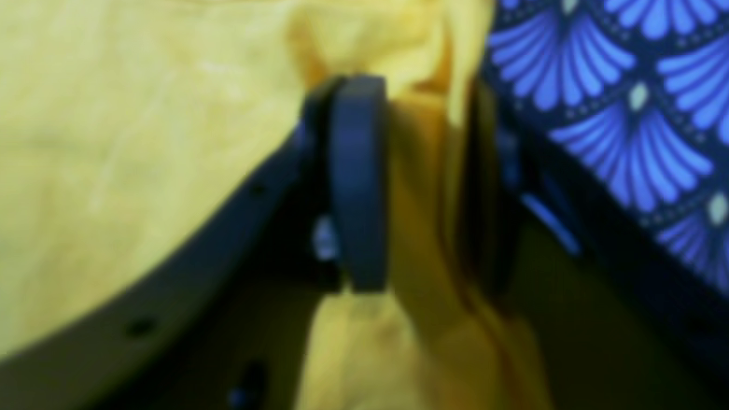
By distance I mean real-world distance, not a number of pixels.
A straight line from the spot at (19, 330) to the spot at (656, 66) would be 186 millimeters long.
A straight line from the spot at (196, 182) to the spot at (63, 367) would be 80 millimeters long.
A straight line from the spot at (655, 15) to the spot at (541, 196) would be 60 millimeters long.
In this image, the depth of the spot at (63, 367) is roughly 57 millimeters.
The depth of the spot at (19, 330) exceeds that of the spot at (541, 196) by 87 millimeters.
The spot at (196, 182) appears at a camera distance of 134 millimeters.
Along the camera's viewing axis, the spot at (427, 346) is 106 millimeters out.
